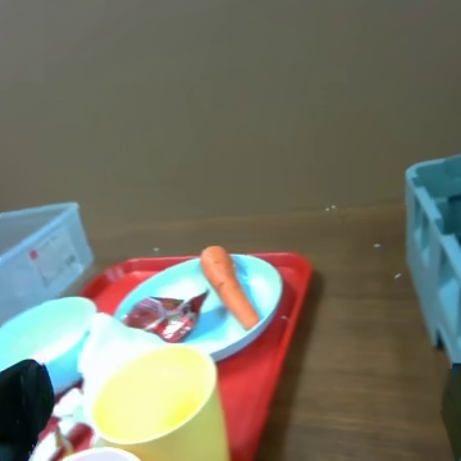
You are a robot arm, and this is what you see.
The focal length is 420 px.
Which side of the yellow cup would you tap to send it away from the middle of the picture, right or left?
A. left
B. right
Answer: B.
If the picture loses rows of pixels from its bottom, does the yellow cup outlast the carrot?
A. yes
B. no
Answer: B.
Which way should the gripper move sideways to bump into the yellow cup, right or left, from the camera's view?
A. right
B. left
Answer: B.
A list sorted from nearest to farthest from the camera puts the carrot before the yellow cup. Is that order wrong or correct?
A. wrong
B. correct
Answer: A.
